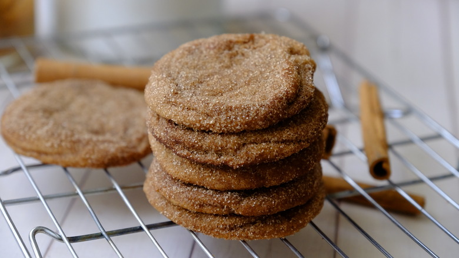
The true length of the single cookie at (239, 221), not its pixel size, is seven centimetres.
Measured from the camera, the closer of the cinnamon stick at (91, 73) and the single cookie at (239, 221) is the single cookie.
